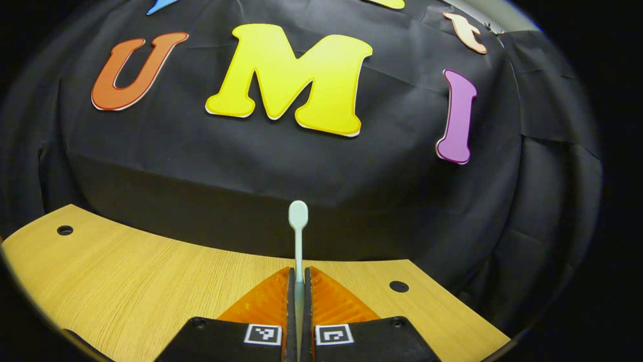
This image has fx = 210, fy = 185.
<question>At what distance from the camera does the tabletop @ (150, 285) appear?</question>
<answer>211 millimeters</answer>
<question>What's the z-distance of the surface at (241, 111) from the camera?</question>
<answer>400 millimeters</answer>
<question>How far does the surface at (422, 160) lie from the point of view of this shot?</question>
<answer>514 millimeters</answer>
<question>What is the direct line distance between the surface at (303, 131) and the tabletop @ (150, 285)?</question>
<answer>462 millimeters</answer>
<question>Find the depth of the surface at (444, 272).</question>
<answer>618 millimeters</answer>
<question>i need the depth for the surface at (453, 120)</question>
<answer>496 millimeters</answer>
<question>how far apart the surface at (393, 58) and the surface at (422, 160)</question>
<answer>341 millimeters</answer>
